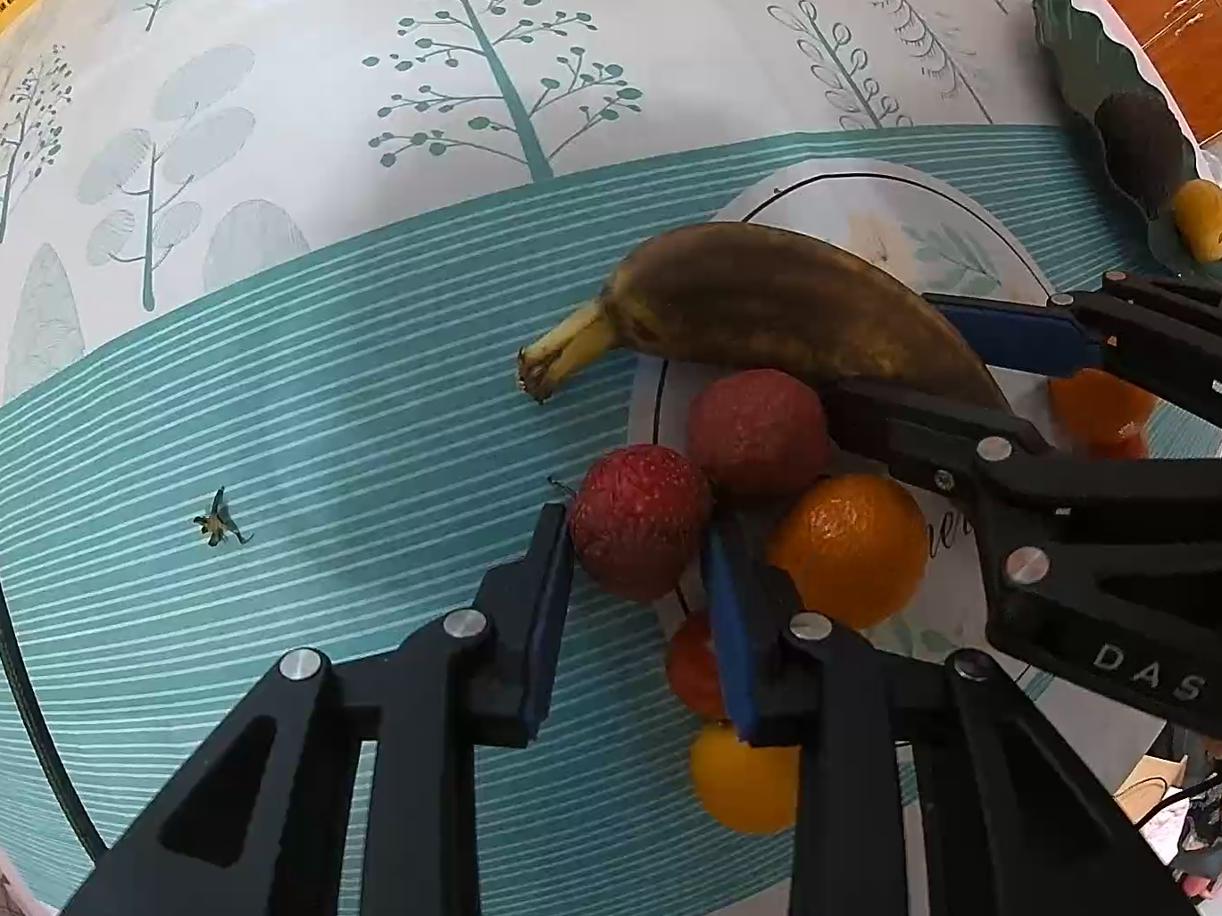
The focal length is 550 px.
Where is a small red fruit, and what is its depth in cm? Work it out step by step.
Pixel: (643, 502)
Edges: (608, 590), (668, 448)
Apparent span = sqrt((668 - 608)^2 + (590 - 448)^2) = 154 px
Actual span ≈ 3.2 cm
Distance = focal length * actual span / apparent span = 550 * 3.2 / 154 = 11.4 cm
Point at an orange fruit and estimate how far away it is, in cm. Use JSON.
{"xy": [852, 545], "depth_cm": 10.7}
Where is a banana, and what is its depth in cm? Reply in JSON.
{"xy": [712, 292], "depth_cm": 11.8}
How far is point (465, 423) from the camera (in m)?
0.129
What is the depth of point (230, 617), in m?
0.107
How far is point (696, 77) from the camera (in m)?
0.162
